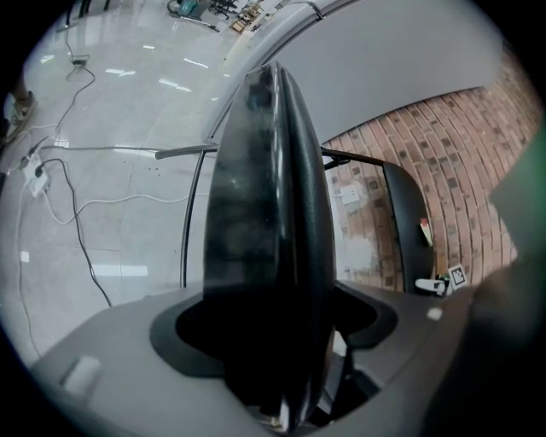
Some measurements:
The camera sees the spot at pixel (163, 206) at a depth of 393mm.
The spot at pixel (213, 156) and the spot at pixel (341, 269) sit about 845mm from each other.
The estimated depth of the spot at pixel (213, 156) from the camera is 560mm.
